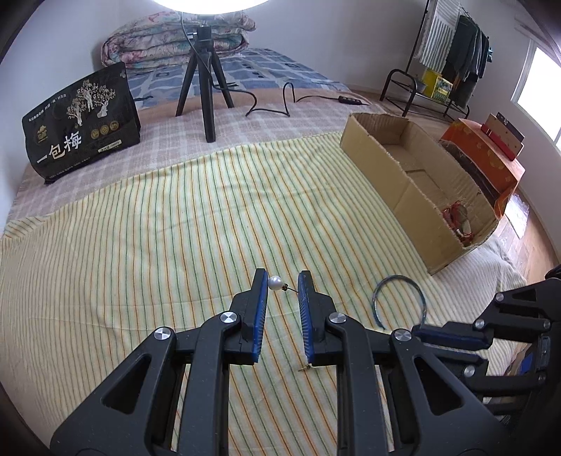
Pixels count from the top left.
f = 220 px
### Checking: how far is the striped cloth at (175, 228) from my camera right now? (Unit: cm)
Depth: 20.1 cm.

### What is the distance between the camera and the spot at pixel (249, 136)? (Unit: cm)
Close to 31.5 cm.

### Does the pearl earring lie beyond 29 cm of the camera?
No

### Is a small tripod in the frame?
Yes

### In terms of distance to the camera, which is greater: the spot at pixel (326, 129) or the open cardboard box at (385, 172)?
It's the spot at pixel (326, 129).

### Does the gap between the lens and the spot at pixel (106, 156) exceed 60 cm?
No

